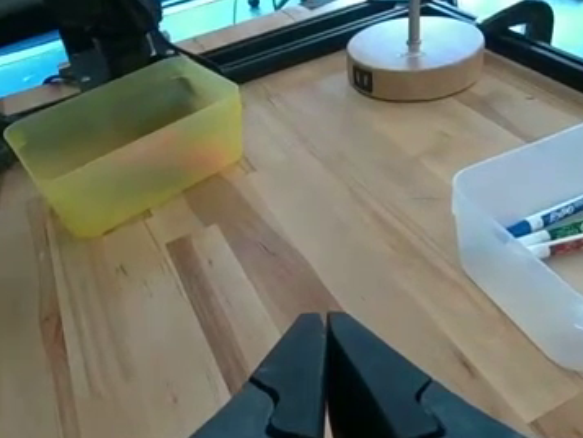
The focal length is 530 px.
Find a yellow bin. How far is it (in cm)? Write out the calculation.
Location: (102, 182)
Endpoints: (39, 187), (238, 87)
Apparent span = √((238 - 39)² + (187 - 87)²) = 223 px
Actual span ≈ 18.2 cm
Depth = focal length × actual span / apparent span = 530 × 18.2 / 223 = 43.3 cm
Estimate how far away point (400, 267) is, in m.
0.37
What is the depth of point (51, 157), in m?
0.50
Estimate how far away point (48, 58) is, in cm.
80.2
